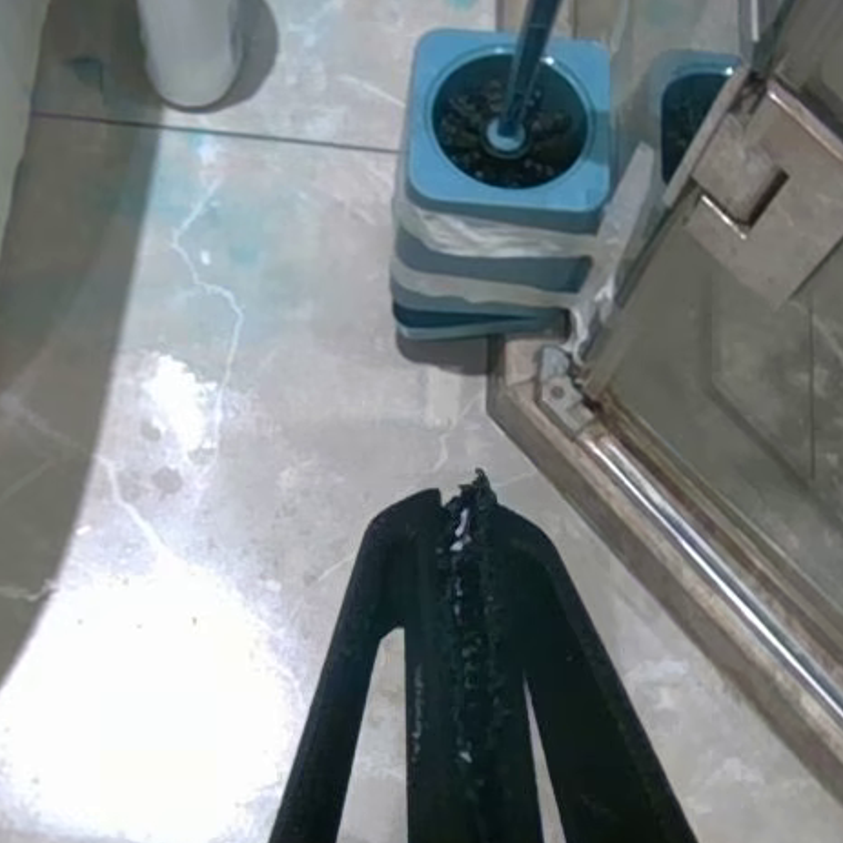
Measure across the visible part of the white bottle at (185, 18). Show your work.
Actual size ≈ 5.7 cm
Edges: (140, 23), (236, 13)
Size in the image = √((236 − 140)² + (23 − 13)²) = 97 px
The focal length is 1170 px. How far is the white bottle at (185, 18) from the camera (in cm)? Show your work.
Distance from the camera = focal length × actual size / size in the image = 1170 × 5.7 / 97 = 68.8 cm
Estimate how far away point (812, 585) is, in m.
0.648
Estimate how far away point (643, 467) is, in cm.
67.5
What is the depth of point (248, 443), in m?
0.718
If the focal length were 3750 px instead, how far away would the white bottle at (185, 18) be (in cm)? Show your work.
Distance from the camera = focal length × actual size / size in the image = 3750 × 5.7 / 97 = 220.4 cm
